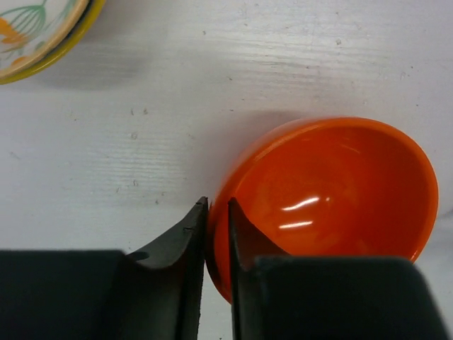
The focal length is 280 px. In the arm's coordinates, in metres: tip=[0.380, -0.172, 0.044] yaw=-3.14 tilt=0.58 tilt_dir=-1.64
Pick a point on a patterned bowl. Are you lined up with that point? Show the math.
Patterned bowl: pixel (33, 25)
Where the gripper would land: (215, 217)
Offset right in the image ≈ -0.081 m
Offset up in the image ≈ 0.093 m
Image right, in the arm's axes = (cos(yaw), sin(yaw)) = (cos(-3.14), sin(-3.14)) = (-1.000, -0.002)
Image up, in the arm's axes = (-sin(yaw), cos(yaw)) = (0.002, -1.000)
Move = offset right × image right + offset up × image up = -0.081 × (-1.000, -0.002) + 0.093 × (0.002, -1.000) = (0.081, -0.093) m
Goal = tip + move = (0.380, -0.172) + (0.081, -0.093) = (0.461, -0.265) m
Distance to move = √(0.081² + (-0.093)²) = 0.123 m
Lined up (within 0.02 m)? 0.123 ≥ 0.02, so no
